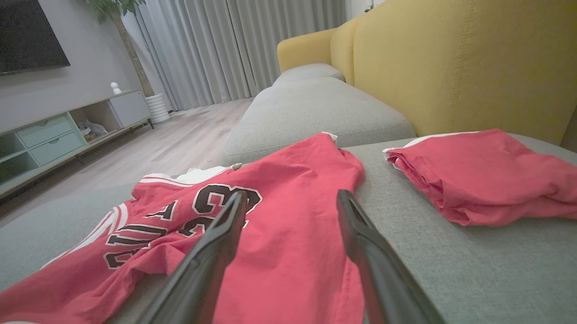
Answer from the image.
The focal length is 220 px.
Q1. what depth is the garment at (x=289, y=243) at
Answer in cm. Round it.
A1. 19 centimeters

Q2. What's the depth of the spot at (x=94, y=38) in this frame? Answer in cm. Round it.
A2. 243 centimeters

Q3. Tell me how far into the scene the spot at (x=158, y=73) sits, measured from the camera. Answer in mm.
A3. 3433 millimeters

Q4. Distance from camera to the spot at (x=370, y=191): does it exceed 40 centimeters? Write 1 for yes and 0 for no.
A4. 0

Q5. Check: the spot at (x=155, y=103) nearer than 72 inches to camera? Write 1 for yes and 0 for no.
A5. 0

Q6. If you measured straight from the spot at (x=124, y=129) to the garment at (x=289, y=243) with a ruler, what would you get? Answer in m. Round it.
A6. 2.86 meters

